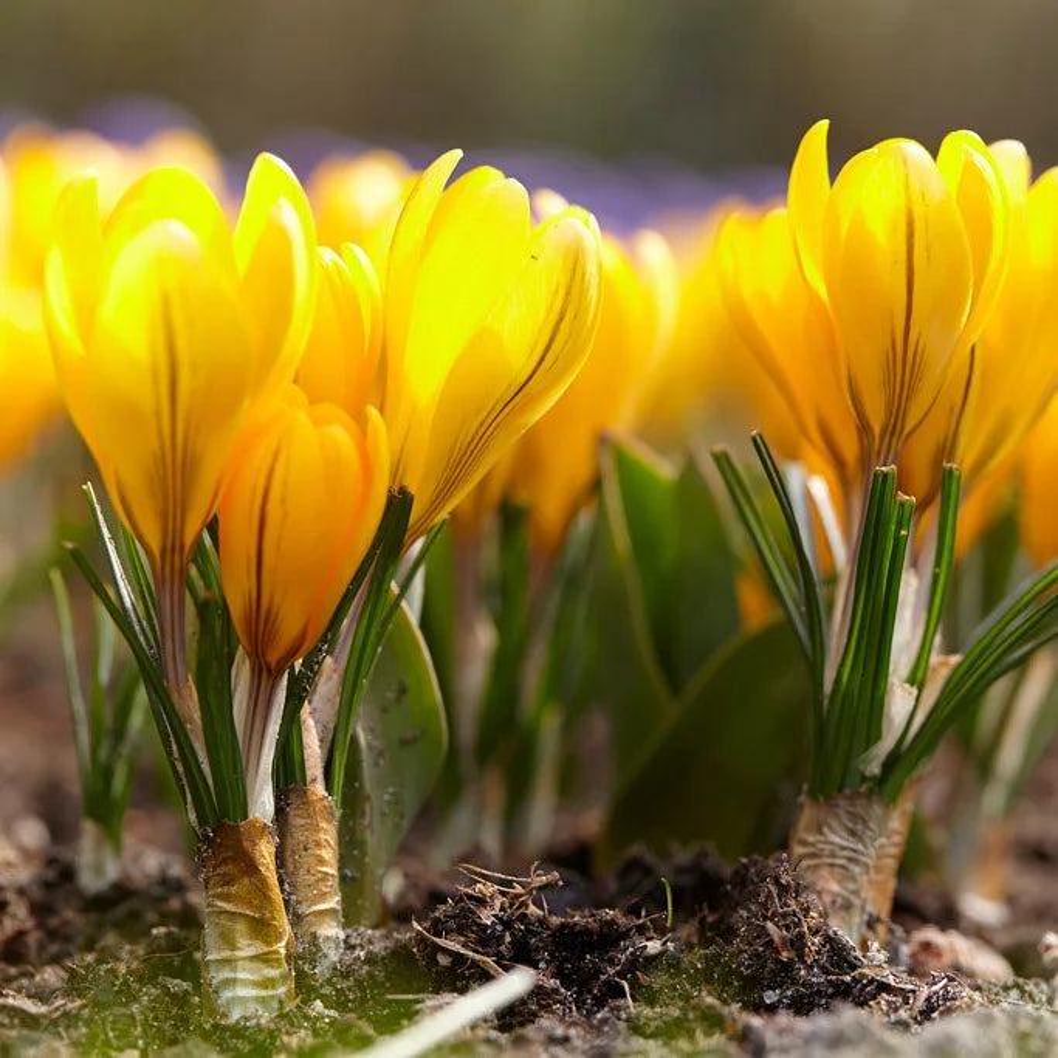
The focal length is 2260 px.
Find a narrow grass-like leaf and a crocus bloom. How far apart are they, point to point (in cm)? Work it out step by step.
Narrow grass-like leaf: pixel (367, 632), depth ≈ 27.2 cm
Crocus bloom: pixel (177, 346), depth ≈ 24.3 cm
Difference in the image plane ≈ 3.7 cm
Depth difference = 27.2 − 24.3 = 2.9 cm
Total distance = √(difference in the image plane² + depth difference²) = √(3.7² + 2.9²) = 4.7 cm
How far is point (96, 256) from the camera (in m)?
0.26
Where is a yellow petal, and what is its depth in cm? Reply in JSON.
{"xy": [166, 388], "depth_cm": 24.5}
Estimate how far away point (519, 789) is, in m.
0.39
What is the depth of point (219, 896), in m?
0.27
